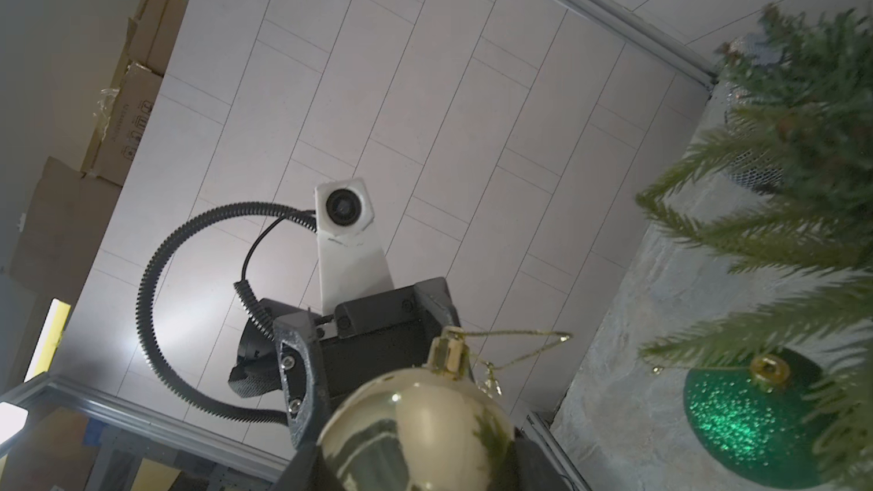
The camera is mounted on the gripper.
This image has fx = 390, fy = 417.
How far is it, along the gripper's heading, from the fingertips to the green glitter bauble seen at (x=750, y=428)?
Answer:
5.0 cm
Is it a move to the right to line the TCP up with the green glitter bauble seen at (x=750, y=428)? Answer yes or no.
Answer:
yes
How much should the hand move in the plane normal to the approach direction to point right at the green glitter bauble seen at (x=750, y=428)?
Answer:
right by 13.9 cm and down by 5.3 cm
